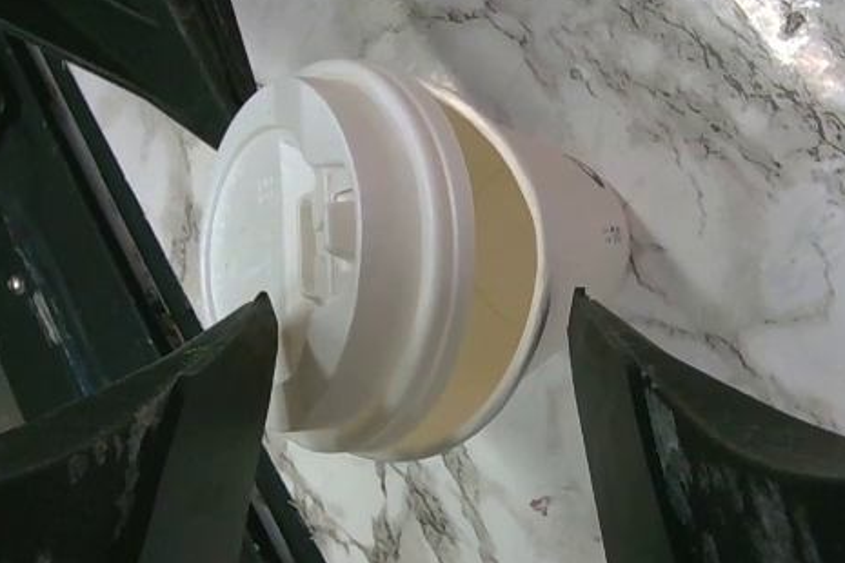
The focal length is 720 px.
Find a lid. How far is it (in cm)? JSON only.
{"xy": [342, 202], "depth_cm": 13.4}
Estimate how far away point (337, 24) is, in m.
0.30
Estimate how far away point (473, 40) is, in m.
0.27
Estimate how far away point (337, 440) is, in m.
0.14
